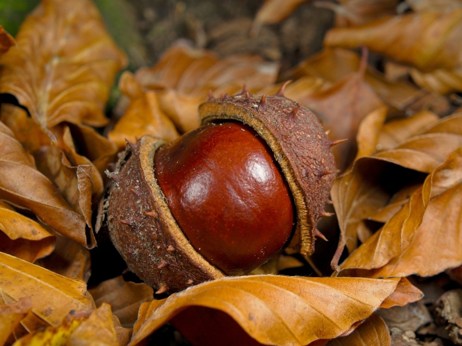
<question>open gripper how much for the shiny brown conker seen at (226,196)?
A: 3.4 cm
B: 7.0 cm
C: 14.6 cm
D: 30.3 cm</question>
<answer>A</answer>
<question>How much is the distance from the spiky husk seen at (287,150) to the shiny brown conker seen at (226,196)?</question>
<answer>1.7 cm.</answer>
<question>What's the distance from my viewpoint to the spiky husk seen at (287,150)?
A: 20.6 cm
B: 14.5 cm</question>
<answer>B</answer>
